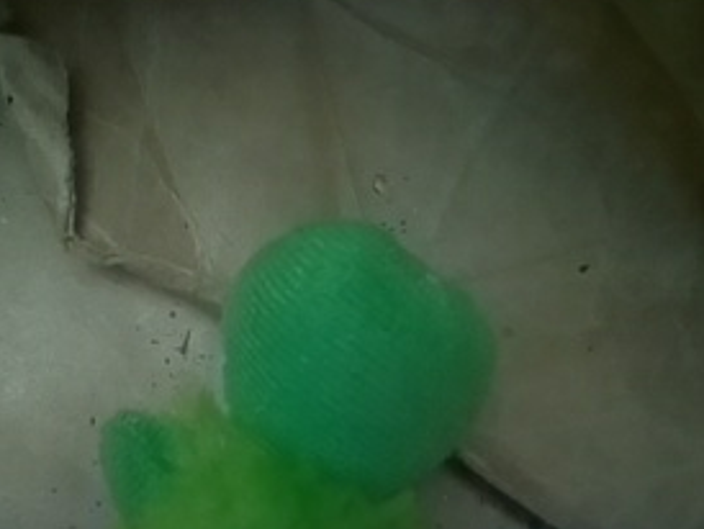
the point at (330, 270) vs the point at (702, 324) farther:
the point at (702, 324)
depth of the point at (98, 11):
130 millimetres
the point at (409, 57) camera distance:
140 millimetres
